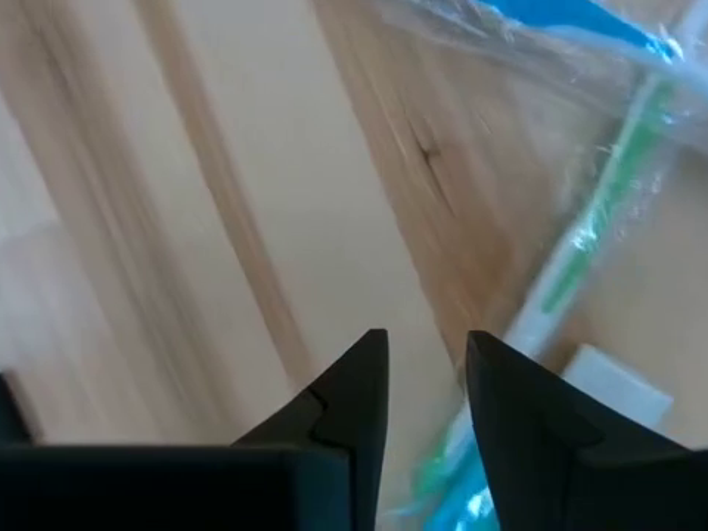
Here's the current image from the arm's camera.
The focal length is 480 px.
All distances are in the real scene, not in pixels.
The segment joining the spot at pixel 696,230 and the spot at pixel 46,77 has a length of 0.17 m.
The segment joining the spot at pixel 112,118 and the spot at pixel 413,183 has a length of 0.08 m.
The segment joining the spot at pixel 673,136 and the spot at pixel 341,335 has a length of 0.10 m.
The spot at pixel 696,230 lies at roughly 0.11 m from the camera.
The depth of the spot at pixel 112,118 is 0.13 m.
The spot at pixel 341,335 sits 0.13 m from the camera.
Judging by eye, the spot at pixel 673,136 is 0.11 m from the camera.
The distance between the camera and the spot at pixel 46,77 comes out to 0.13 m.
